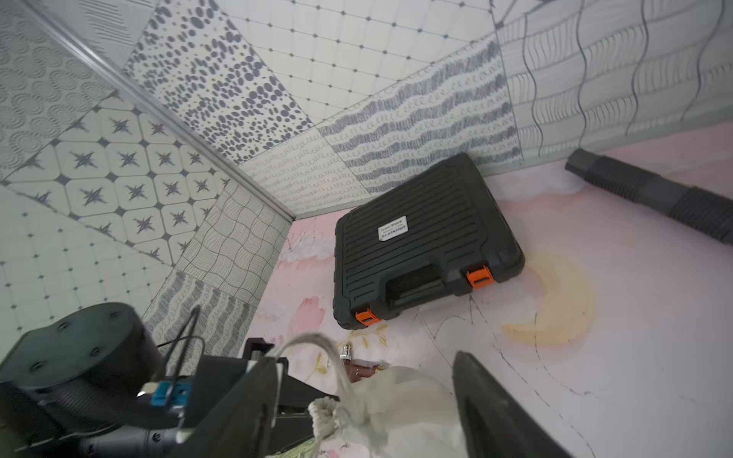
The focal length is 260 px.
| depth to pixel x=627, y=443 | 290 mm |
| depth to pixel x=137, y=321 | 182 mm |
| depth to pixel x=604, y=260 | 387 mm |
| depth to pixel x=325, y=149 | 699 mm |
